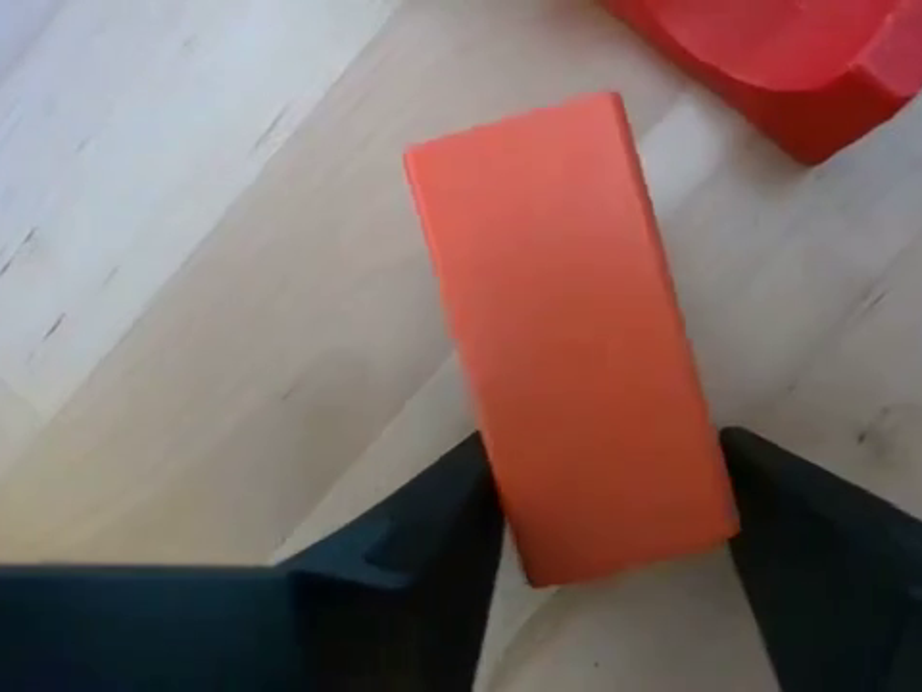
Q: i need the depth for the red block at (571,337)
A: About 7.7 cm.
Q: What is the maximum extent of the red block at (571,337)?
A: About 5.8 cm.
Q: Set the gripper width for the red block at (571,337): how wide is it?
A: About 2.7 cm.
